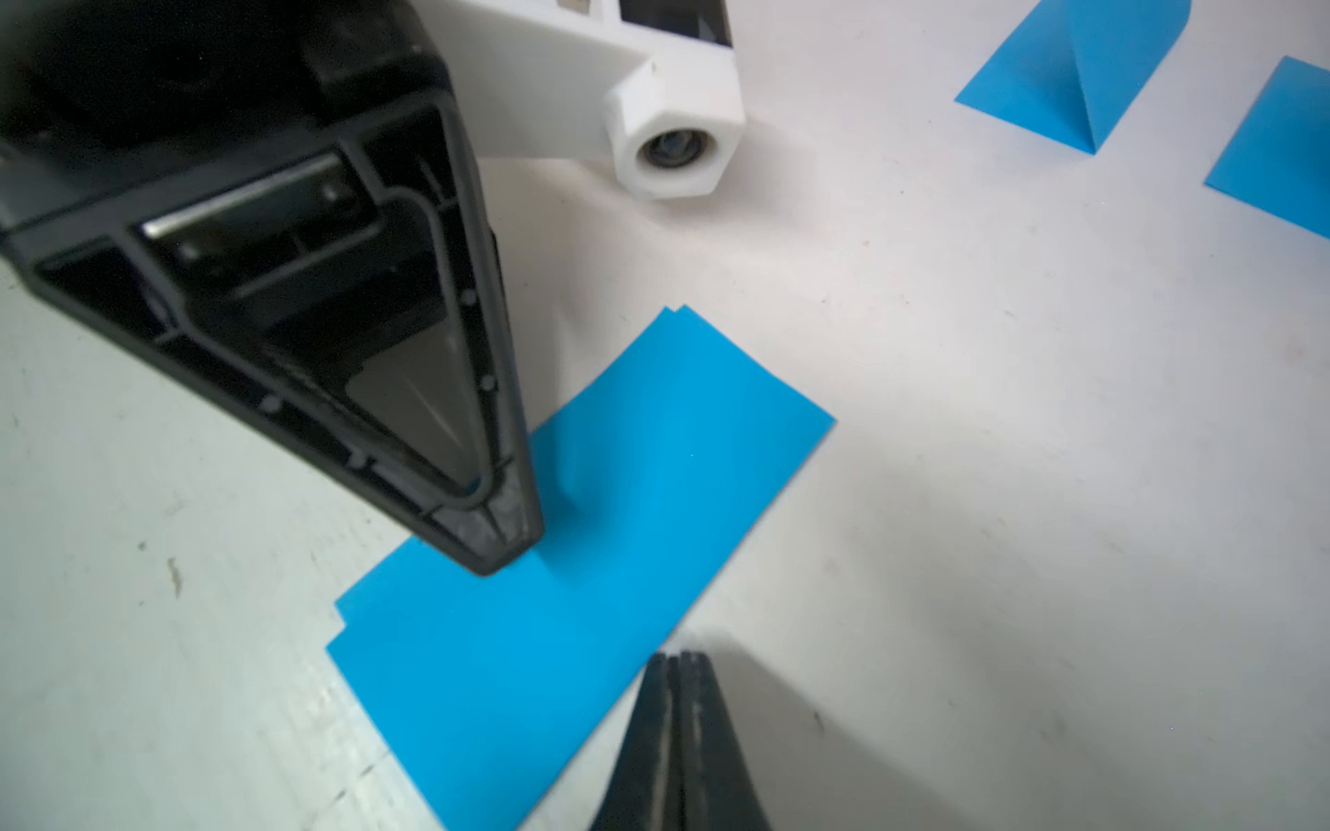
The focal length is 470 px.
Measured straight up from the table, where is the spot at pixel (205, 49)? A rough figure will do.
3 in

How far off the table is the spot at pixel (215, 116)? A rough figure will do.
3 in

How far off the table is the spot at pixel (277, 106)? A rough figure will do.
3 in

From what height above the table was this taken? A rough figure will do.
5 in

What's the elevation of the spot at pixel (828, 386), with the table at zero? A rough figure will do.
0 in

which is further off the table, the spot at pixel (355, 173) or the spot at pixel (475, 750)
the spot at pixel (355, 173)

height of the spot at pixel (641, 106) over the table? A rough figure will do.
2 in

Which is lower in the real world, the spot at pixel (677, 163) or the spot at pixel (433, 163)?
the spot at pixel (677, 163)

